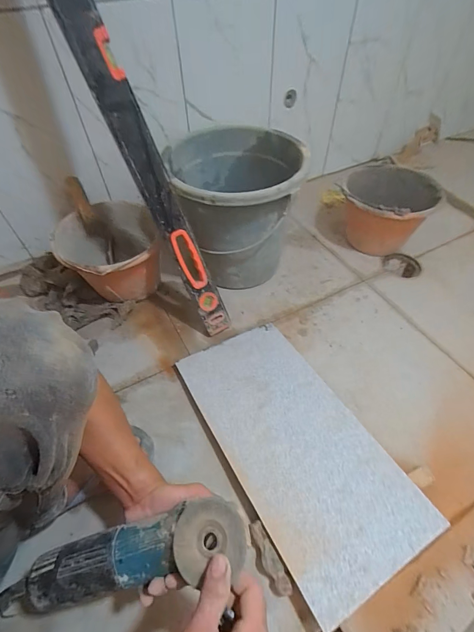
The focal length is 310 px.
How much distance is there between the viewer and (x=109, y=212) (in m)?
0.808

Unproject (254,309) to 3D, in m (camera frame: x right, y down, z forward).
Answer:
(0.044, -0.012, 0.785)

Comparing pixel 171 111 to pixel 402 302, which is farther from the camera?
pixel 171 111

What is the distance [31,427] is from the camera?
191 mm

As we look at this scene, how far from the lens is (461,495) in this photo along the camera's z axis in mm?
493

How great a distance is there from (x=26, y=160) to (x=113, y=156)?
0.623ft

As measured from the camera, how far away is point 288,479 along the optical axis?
0.492m

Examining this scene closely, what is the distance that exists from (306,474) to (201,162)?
0.737 metres

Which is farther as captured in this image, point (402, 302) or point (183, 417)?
point (402, 302)

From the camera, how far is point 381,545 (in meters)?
0.426

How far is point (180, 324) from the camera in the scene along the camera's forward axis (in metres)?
0.763

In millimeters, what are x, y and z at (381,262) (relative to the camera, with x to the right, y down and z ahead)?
(414, -148, 902)

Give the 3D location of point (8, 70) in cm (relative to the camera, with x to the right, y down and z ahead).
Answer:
(-46.7, -49.8, 70.0)

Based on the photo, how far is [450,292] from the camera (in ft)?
2.607

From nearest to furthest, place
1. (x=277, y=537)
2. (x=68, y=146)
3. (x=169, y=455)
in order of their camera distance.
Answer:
(x=277, y=537) < (x=169, y=455) < (x=68, y=146)

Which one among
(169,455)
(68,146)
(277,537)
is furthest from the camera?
(68,146)

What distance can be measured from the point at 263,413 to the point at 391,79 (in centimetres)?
112.5

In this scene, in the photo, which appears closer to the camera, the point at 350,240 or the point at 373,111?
the point at 350,240

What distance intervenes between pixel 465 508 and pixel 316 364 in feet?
1.132

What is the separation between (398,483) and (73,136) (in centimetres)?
103.6

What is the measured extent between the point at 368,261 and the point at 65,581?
0.919 meters

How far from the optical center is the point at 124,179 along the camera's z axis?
866mm

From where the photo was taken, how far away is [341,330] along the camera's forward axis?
72.7 centimetres
